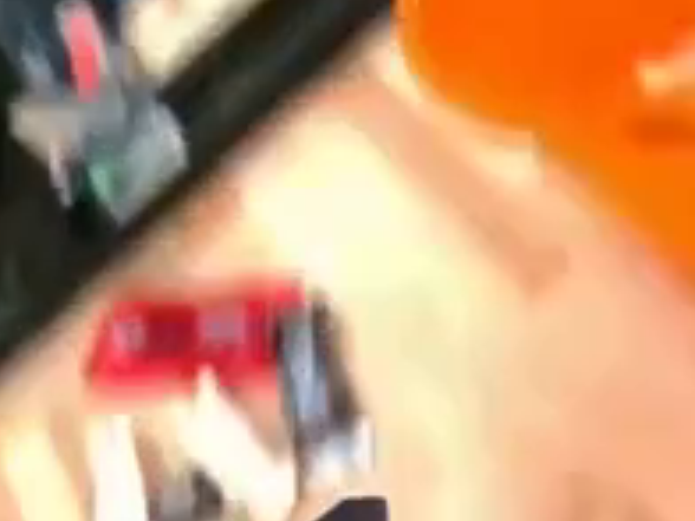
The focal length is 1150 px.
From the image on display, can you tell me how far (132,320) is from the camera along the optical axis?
0.57 metres

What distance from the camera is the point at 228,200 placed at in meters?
0.60

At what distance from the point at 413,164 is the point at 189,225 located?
0.13 meters

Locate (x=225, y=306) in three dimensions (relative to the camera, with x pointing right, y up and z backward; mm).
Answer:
(-55, -22, -546)

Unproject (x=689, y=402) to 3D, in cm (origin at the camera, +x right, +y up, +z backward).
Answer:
(12.1, -5.0, -39.3)

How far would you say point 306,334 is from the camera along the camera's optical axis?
49.8cm

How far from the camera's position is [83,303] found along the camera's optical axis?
0.62 m

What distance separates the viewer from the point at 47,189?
59.6 cm

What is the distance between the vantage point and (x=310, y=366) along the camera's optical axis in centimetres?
48.7

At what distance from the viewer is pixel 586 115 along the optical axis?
299 mm

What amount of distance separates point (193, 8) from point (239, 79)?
0.11 meters

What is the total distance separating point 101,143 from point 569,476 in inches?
12.99

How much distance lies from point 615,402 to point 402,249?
0.448ft

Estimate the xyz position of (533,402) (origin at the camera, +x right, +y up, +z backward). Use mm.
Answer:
(71, -54, -430)

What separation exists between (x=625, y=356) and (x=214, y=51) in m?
0.32

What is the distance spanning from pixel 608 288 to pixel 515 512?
94 millimetres

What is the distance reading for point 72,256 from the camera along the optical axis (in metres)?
0.61

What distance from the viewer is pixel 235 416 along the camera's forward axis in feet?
1.66
